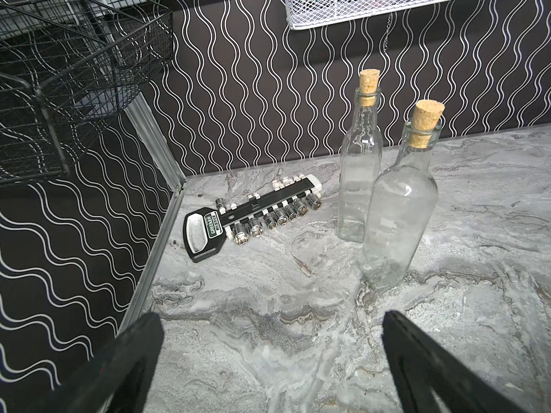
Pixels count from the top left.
Prompt: How far in front of the tool tip does the cork at (429, 109) sit along the gripper's axis, ignoring sideways offset? A rough figure will do. Answer in a sentence.
Response: To be level with the cork at (429, 109), the gripper must still advance 146 millimeters.

Prompt: In this picture, the cork at (429, 109) is left of the gripper or right? Answer in a sentence.
Response: Relative to the gripper, the cork at (429, 109) is on the right.

Prompt: What's the sideways correction so the jaws line up with the big bottle at (404, 198)? A rough figure will do. Answer in a sentence.
Response: The left/right displacement of the big bottle at (404, 198) relative to the tool tip is 140 millimeters right.

